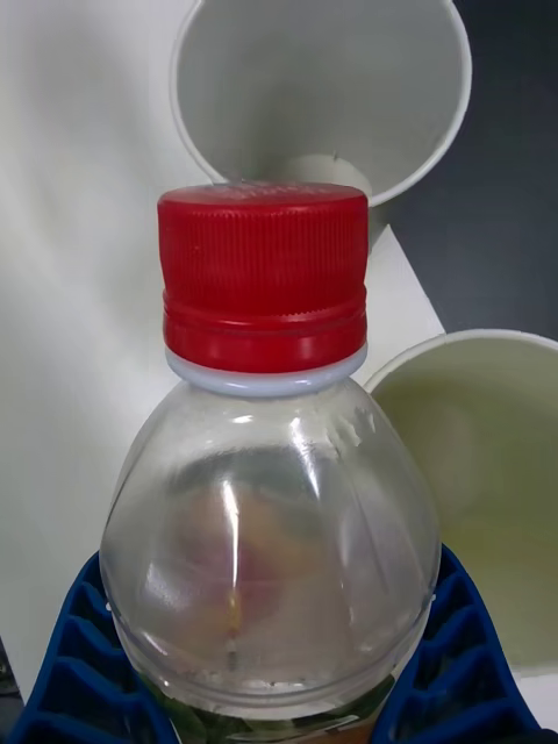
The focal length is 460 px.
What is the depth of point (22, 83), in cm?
59.6
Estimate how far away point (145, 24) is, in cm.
59.1
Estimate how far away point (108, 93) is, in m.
0.585
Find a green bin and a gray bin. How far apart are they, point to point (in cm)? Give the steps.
Green bin: pixel (501, 465), depth ≈ 47.5 cm
Gray bin: pixel (448, 129), depth ≈ 30.6 cm
Difference across the image ≈ 28.7 cm
Depth difference = 47.5 - 30.6 = 16.9 cm
Distance = √(difference across the image² + depth difference²) = √(28.7² + 16.9²) = 33.3 cm
